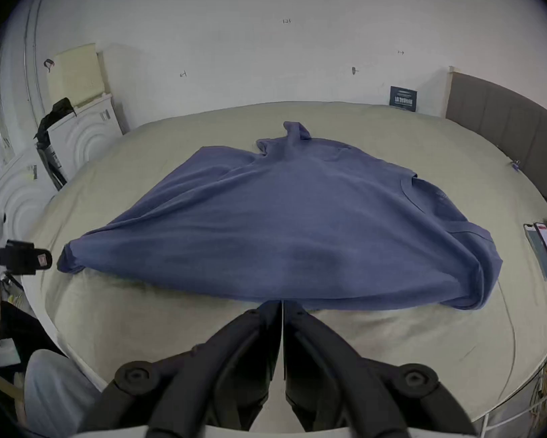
the depth at pixel (170, 206)?
About 261 mm.
So is pixel (400, 183) further from the camera than 620 mm, would you say?
No.
How much more remote from the camera is pixel (249, 90) than pixel (310, 221)?
About 670 mm.
Who's closer to the camera, pixel (199, 95) or pixel (268, 197)?
Pixel (268, 197).
Does pixel (290, 100) sit beyond the 2200 mm mark from the camera?
No.
What's the spatial distance between pixel (199, 95) and pixel (170, 206)?
About 1021 mm.
